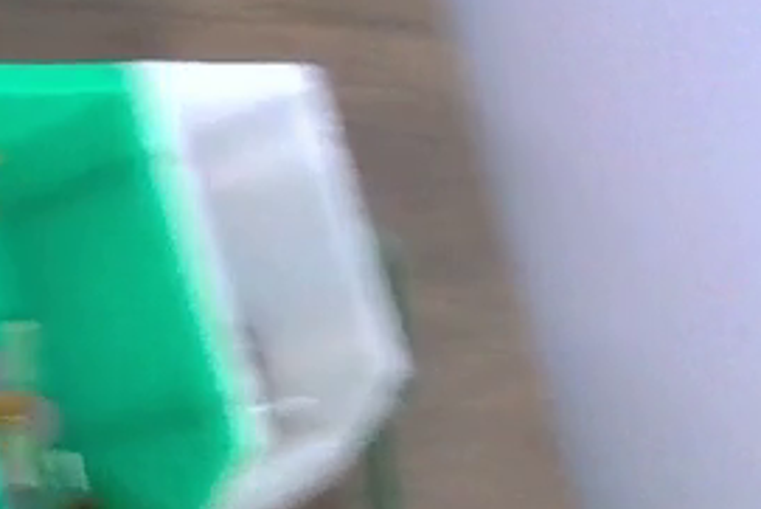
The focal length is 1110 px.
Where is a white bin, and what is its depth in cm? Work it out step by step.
Location: (265, 172)
Opposite edges: (257, 65), (305, 498)
Size in pixels = √((305 - 257)² + (498 - 65)²) = 436 px
Physical size ≈ 18.5 cm
Distance from the camera = focal length × physical size / size in pixels = 1110 × 18.5 / 436 = 47.1 cm
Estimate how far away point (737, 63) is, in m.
0.76
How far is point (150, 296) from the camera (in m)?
0.39
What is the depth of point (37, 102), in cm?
35.8
